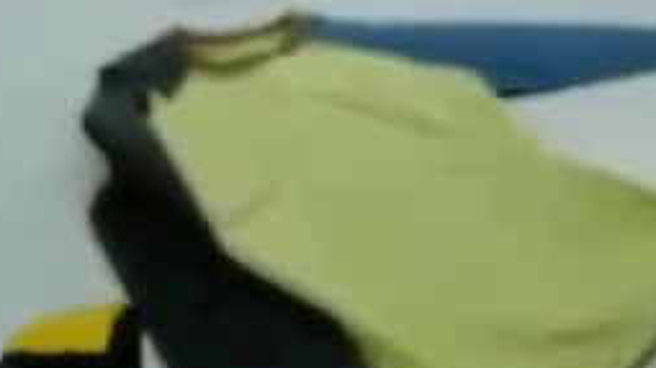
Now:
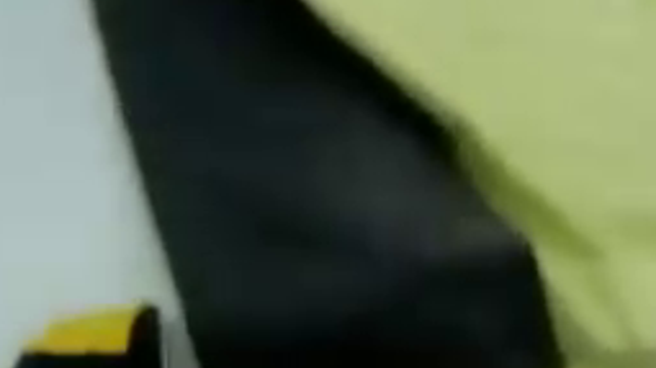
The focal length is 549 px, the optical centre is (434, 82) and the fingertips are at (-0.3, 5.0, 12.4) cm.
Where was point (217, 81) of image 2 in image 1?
[195, 313]
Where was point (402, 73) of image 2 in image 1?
[300, 292]
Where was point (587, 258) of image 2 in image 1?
out of view
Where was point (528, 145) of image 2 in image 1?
[392, 316]
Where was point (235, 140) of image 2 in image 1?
[212, 345]
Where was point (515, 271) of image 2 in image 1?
out of view
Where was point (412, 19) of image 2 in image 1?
[312, 247]
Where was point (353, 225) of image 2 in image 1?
out of view
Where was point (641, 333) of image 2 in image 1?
out of view
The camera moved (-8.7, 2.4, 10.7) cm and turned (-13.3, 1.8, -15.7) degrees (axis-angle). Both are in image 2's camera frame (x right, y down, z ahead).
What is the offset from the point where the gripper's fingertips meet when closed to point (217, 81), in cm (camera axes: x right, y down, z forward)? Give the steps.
In image 1: (195, 313)
Lens distortion: too large to triangulate
Depth ≈ 15.6 cm
Right of the camera ≈ -6.5 cm
Down from the camera ≈ 0.0 cm
Offset = (right, down, depth) - fingertips = (-6.5, 0.0, 15.6) - (-0.3, 5.0, 12.4) = (-6.2, -5.0, 3.2) cm
Would closing now pinch that exact spot? no
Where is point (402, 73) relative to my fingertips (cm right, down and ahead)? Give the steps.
In image 1: (300, 292)
Lens distortion: too large to triangulate
Depth ≈ 16.8 cm
Right of the camera = (x - centre x) * depth / focal length = (402 - 434) * 16.8 / 549 = -1.0 cm
Down from the camera = (y - centre y) * depth / focal length = (73 - 82) * 16.8 / 549 = -0.3 cm
Offset = (right, down, depth) - fingertips = (-1.0, -0.3, 16.8) - (-0.3, 5.0, 12.4) = (-0.7, -5.3, 4.4) cm
Would closing now pinch that exact spot? no
